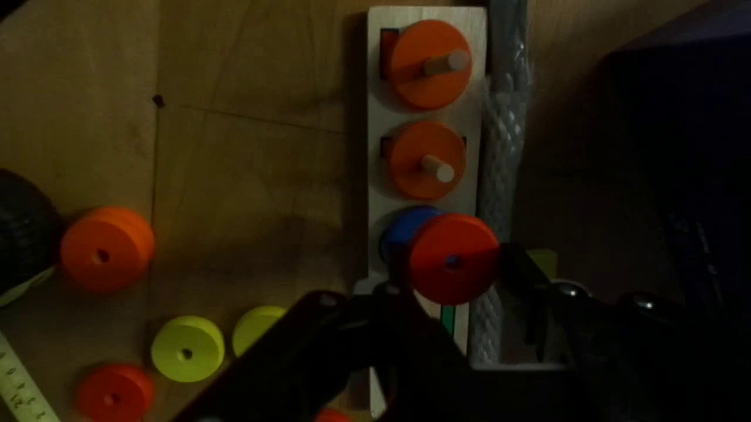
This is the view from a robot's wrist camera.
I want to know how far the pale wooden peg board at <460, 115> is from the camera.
19.6 centimetres
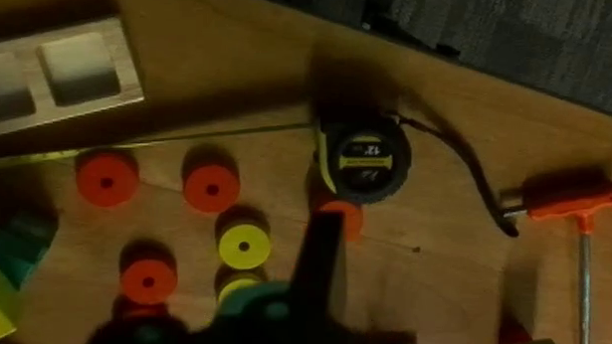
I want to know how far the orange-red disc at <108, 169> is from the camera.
46.7 centimetres
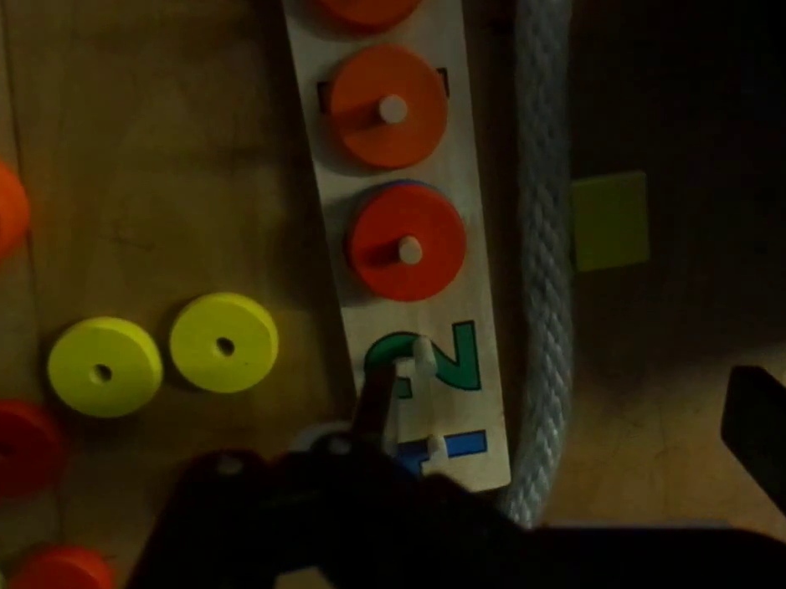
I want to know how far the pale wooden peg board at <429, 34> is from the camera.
18.7 centimetres
